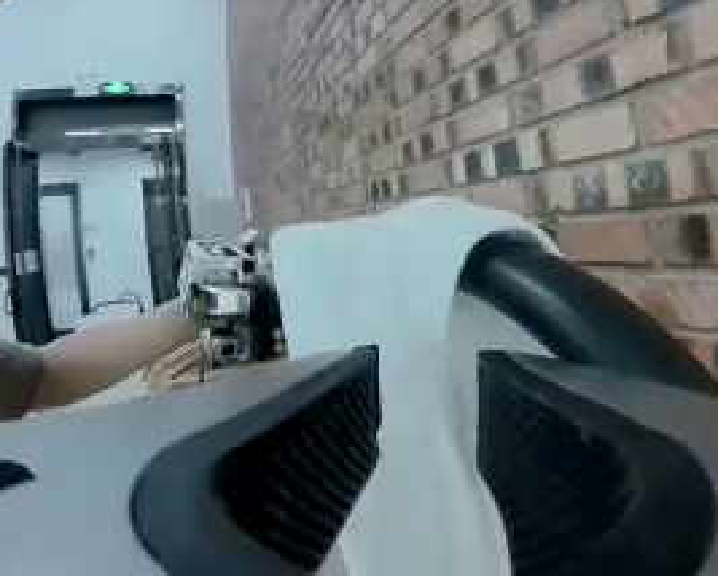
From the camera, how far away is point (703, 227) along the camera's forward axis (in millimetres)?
290

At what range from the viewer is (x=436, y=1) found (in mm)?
547

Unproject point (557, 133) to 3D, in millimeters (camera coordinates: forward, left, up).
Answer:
(412, -232, 170)

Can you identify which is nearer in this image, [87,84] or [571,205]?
[571,205]

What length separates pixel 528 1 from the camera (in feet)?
1.25

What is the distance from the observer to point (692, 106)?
0.26m

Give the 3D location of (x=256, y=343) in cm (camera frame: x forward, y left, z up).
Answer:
(51.6, 12.4, -6.9)

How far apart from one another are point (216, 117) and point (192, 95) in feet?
1.29

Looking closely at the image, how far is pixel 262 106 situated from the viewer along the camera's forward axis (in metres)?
2.22

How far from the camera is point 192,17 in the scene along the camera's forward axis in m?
4.12

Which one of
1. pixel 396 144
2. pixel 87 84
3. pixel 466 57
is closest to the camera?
pixel 466 57

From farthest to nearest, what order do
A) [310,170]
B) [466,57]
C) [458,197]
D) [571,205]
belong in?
[310,170] > [458,197] > [466,57] > [571,205]

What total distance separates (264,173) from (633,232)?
227.3 centimetres

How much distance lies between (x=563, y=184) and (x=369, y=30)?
63.0 cm

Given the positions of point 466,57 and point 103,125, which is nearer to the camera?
point 466,57

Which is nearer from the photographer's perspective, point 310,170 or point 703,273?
point 703,273

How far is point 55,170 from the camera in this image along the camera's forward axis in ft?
13.54

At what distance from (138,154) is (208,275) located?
15.846ft

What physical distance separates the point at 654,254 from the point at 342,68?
91.7 cm

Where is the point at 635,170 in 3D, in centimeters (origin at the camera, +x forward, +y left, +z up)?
(33.5, -27.4, 10.1)

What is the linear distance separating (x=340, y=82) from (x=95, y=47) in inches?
184.25

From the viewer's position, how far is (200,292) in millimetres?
501

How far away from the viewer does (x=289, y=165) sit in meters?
1.74
